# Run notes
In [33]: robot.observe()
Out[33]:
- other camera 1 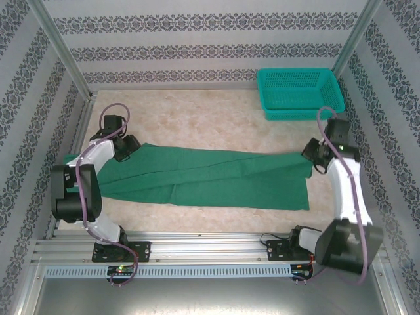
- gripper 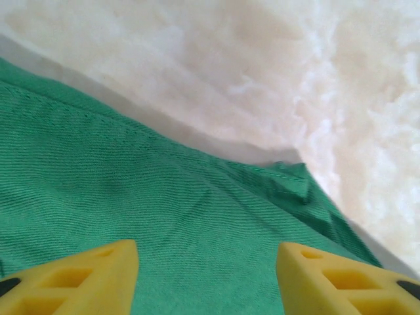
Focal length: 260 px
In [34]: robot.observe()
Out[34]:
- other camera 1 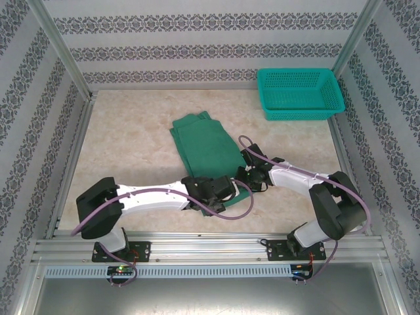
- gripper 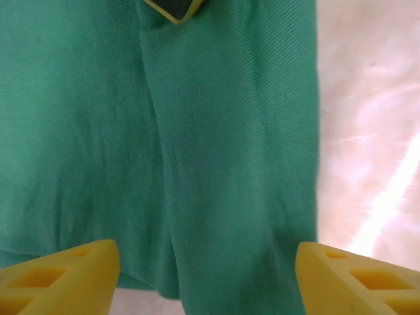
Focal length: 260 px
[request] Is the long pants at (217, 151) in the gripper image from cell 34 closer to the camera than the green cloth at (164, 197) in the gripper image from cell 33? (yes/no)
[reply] Yes.
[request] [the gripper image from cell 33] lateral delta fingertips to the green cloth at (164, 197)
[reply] Left: 2.3cm.
